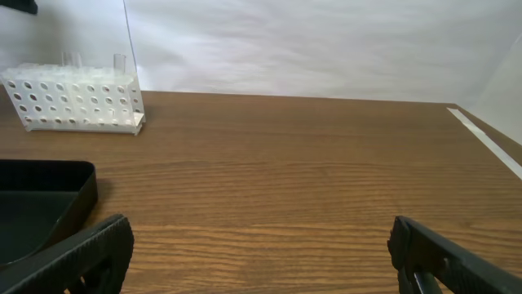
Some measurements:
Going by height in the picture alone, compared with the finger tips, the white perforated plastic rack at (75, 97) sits higher.
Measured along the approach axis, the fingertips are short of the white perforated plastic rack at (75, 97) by 29.6cm.
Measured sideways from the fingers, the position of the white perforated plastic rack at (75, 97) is 30.5cm to the left.
